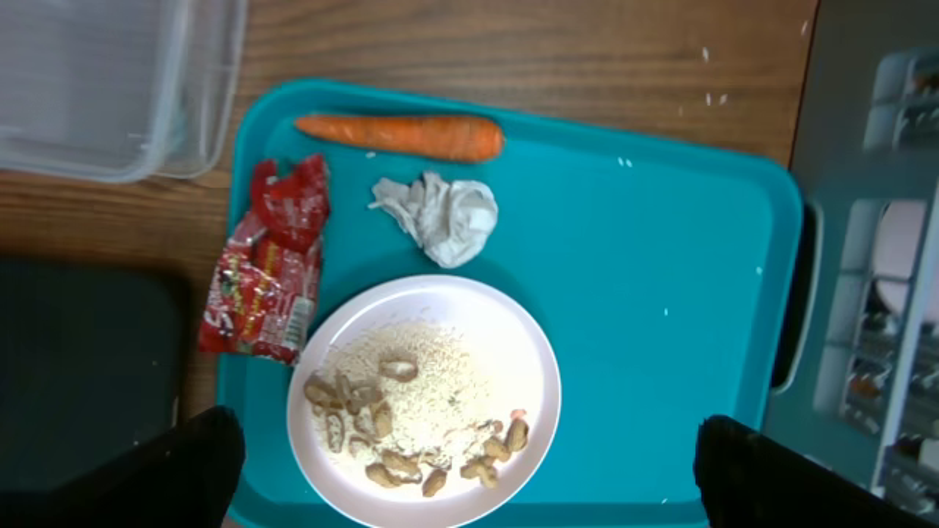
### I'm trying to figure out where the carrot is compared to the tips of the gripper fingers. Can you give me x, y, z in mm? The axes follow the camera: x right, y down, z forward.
(-8, -112, 199)

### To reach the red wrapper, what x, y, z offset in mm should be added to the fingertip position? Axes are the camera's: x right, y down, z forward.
(-123, -26, 194)

